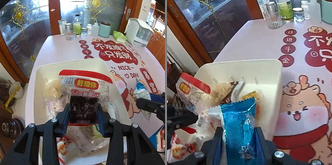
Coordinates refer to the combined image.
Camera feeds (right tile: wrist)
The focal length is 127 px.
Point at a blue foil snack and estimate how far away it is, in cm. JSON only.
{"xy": [240, 131], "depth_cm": 10.9}
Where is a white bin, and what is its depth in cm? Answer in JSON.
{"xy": [270, 71], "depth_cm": 30.1}
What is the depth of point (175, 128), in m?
0.142
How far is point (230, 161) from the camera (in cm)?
10.0
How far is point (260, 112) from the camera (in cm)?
30.6
